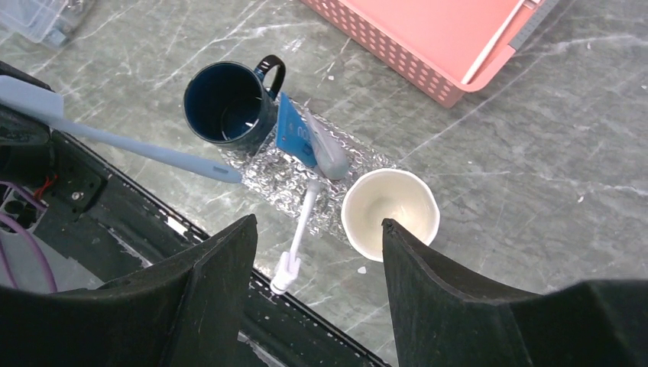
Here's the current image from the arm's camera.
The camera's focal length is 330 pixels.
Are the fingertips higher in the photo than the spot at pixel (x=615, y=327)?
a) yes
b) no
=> a) yes
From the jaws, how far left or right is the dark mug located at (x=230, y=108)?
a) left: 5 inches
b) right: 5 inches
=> a) left: 5 inches
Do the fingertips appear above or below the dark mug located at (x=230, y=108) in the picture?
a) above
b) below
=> b) below
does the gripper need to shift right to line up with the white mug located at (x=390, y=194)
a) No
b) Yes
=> b) Yes
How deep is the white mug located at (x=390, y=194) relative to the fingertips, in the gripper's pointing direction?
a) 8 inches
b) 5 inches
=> b) 5 inches
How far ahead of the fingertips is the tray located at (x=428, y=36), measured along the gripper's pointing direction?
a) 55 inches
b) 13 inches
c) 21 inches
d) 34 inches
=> b) 13 inches
